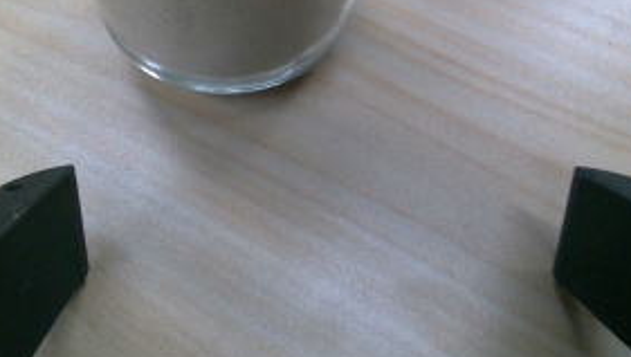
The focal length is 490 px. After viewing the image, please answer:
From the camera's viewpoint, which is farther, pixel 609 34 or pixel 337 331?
pixel 609 34

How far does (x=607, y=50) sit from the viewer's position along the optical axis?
15.7cm

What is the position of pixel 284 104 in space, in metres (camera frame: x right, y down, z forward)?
(-0.009, -0.021, 0.139)

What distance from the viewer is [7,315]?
0.07 metres

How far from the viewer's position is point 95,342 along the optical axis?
4.26 inches

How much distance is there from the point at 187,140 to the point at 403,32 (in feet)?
0.25

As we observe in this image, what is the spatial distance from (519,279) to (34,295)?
0.347 feet

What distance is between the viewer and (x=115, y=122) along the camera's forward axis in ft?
0.43

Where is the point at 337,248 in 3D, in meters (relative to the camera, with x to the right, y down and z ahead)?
(0.005, 0.017, 0.123)

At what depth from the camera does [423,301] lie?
119mm

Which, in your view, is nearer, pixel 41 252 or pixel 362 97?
pixel 41 252

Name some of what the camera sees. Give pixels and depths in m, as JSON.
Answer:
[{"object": "tabletop", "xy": [322, 243], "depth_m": 0.123}]

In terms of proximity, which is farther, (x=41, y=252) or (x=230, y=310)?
(x=230, y=310)

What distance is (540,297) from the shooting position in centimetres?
12.2

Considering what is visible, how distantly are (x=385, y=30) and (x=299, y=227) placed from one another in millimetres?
71

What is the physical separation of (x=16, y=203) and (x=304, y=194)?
0.07 m

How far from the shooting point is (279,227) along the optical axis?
0.12 m

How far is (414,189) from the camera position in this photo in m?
0.13
